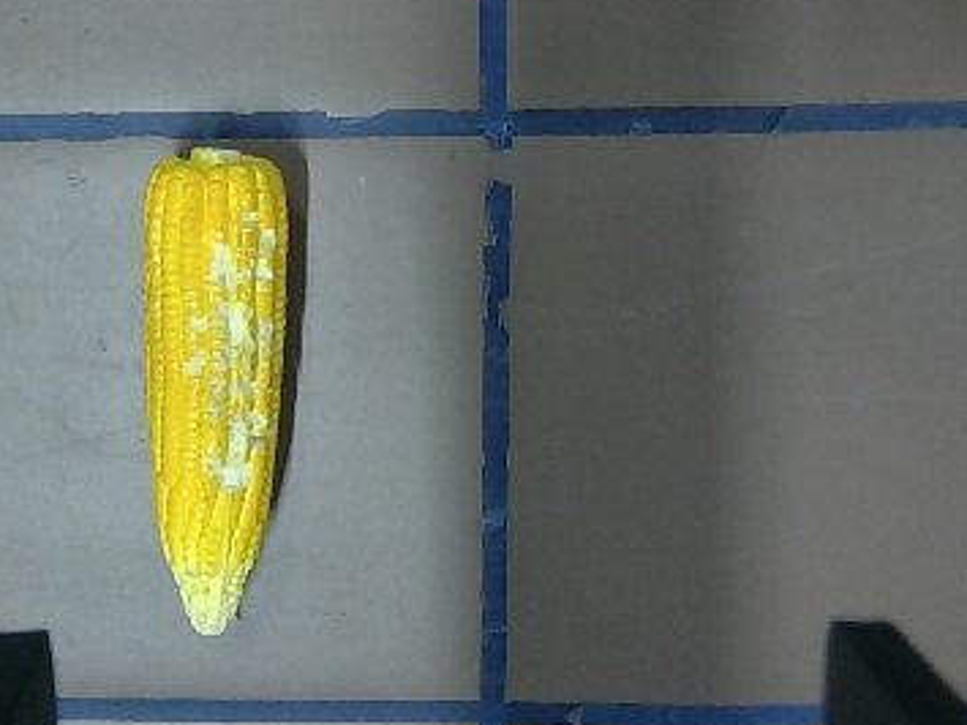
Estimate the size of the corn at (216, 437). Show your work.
Physical span ≈ 18.2 cm
Opposite edges: (216, 151), (216, 633)
Apparent span = 633 − 151 = 482 px
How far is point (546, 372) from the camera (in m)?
0.48
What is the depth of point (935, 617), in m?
0.49
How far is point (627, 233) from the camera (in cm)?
47.2
